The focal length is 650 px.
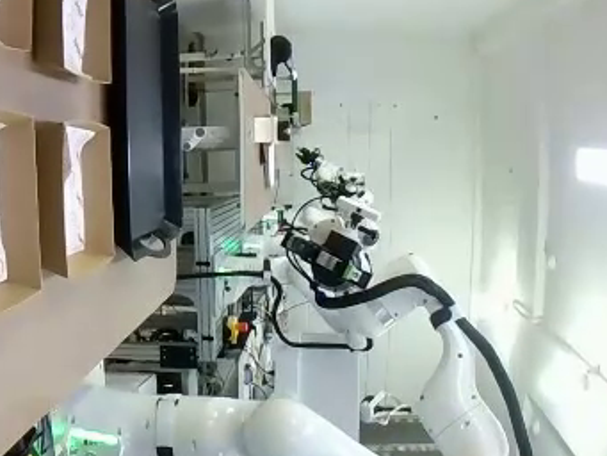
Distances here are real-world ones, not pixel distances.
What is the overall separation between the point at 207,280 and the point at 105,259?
69.42 inches

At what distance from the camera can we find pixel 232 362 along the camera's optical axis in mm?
2754

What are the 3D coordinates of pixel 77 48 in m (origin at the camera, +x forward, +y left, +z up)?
(0.635, 0.234, 0.193)

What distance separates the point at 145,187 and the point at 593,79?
3.206 m

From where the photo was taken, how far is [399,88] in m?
4.878

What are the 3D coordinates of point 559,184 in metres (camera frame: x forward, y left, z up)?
(3.811, -1.603, 0.290)

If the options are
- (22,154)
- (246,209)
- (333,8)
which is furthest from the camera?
(333,8)

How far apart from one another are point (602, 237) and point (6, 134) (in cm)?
338.4

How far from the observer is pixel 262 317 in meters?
3.090

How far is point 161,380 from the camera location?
271.4 centimetres

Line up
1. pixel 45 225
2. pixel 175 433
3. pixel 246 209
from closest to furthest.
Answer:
pixel 45 225
pixel 175 433
pixel 246 209

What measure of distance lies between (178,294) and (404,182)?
9.354 ft

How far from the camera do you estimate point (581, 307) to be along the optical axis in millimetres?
3484

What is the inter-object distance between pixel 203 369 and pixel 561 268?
7.602 feet

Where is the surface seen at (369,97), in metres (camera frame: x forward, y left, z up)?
(4.901, -0.518, 1.011)

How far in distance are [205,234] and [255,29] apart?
211.2cm

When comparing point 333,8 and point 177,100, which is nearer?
point 177,100

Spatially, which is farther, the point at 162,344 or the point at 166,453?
the point at 162,344

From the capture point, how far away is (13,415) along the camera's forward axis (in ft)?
1.579

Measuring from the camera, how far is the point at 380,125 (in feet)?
16.195

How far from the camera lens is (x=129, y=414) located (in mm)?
955

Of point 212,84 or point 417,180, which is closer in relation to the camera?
point 212,84

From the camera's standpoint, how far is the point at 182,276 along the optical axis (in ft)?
7.942
